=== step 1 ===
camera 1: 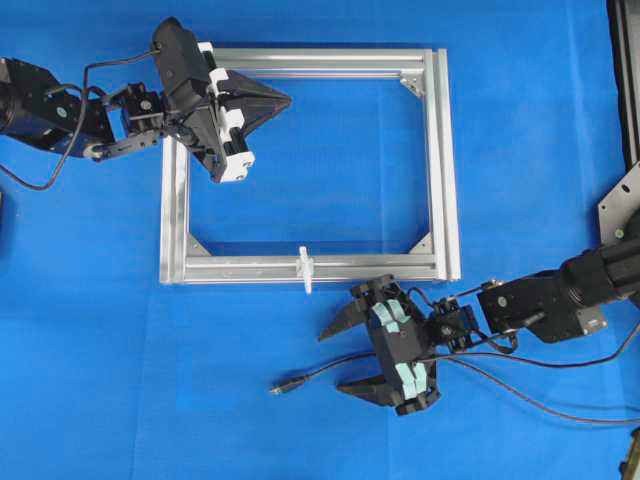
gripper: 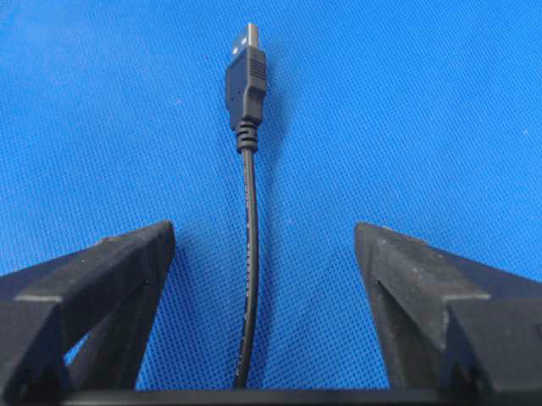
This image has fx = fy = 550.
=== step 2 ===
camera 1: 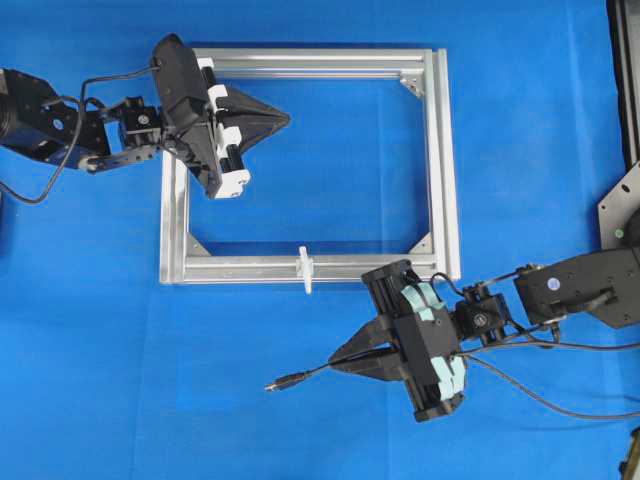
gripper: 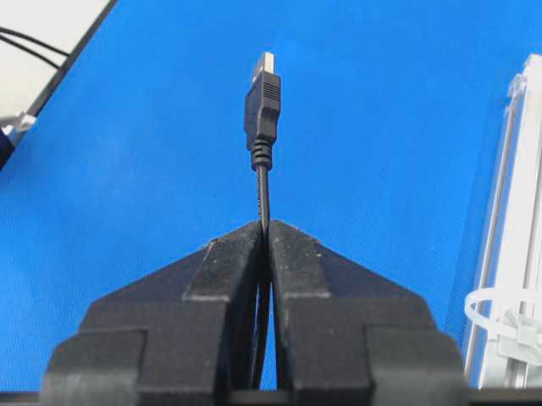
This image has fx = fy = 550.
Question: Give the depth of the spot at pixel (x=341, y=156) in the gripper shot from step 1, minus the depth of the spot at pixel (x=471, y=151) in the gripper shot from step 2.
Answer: -13.3 centimetres

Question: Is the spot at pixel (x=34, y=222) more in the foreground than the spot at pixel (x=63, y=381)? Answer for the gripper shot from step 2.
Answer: No

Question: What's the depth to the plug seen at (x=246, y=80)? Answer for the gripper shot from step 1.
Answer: 16.9 centimetres

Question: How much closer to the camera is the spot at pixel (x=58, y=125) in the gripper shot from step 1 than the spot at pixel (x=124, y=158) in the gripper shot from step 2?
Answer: 12.0 centimetres

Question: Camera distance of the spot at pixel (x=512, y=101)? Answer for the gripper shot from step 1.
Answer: 19.8 centimetres

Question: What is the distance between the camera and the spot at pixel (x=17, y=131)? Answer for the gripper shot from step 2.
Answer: 30.1 centimetres

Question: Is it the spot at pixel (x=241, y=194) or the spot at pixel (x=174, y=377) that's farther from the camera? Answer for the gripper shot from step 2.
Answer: The spot at pixel (x=241, y=194)

